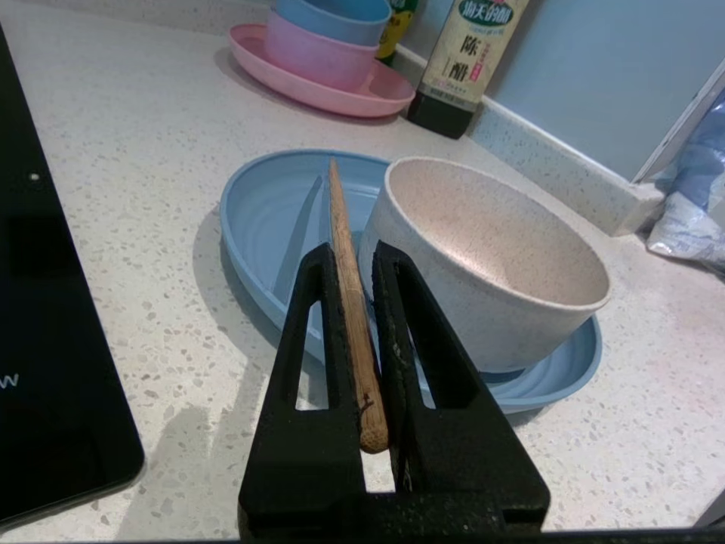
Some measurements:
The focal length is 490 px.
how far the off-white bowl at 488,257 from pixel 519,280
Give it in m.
0.022 metres
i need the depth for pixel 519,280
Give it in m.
0.288 metres
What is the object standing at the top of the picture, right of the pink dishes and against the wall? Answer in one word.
Bottle
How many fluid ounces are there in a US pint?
There are 16 US fluid ounces in a US pint.
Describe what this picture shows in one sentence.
A black gripper holds a thin wooden stick over a speckled counter, near a blue plate with an off-white bowl on it, with more dishes and a bottle behind.
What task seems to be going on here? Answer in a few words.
Moving a wooden stick with a gripper
